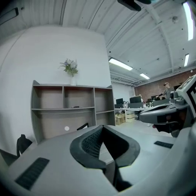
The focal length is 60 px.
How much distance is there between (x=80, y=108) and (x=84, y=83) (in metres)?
0.341

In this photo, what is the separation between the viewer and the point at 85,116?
686 millimetres

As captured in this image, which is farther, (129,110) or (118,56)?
(129,110)

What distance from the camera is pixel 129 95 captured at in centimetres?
463.1

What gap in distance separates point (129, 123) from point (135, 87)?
12.913 feet

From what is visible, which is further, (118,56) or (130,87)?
(130,87)

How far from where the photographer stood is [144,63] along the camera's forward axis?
7.355 feet

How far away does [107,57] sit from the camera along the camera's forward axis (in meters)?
0.985

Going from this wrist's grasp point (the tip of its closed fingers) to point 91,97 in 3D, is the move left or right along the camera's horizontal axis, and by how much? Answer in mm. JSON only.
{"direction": "left", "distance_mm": 97}

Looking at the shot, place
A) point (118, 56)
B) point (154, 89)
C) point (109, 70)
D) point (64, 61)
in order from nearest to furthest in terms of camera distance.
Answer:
point (64, 61) < point (109, 70) < point (118, 56) < point (154, 89)

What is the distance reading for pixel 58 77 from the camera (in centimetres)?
61.5

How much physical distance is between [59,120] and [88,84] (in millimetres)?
556

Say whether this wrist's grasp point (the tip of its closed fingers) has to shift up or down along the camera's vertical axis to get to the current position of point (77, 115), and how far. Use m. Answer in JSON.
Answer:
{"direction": "down", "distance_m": 0.155}

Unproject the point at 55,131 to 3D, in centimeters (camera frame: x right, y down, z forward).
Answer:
(-47.7, 37.6, 51.8)

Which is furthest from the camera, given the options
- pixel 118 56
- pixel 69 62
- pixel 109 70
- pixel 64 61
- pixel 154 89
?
pixel 154 89

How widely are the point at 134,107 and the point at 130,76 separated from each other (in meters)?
2.522

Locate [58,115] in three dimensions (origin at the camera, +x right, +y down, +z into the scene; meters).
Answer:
(-0.437, 0.195, 0.561)

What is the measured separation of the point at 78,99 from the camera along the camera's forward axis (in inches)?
26.88

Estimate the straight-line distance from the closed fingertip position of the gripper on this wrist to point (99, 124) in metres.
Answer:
0.695

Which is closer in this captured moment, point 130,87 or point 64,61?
point 64,61

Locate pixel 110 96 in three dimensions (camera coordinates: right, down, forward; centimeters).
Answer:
(17.1, -1.9, 78.3)

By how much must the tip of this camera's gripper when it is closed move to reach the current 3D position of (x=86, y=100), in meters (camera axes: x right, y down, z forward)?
(-0.163, -0.022, 0.612)

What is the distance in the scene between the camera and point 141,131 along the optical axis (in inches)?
63.32

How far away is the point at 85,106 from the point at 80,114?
4.24 inches

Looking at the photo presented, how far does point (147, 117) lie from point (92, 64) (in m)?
0.946

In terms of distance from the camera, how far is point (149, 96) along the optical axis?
3.870 metres

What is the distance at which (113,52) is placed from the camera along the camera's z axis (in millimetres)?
1839
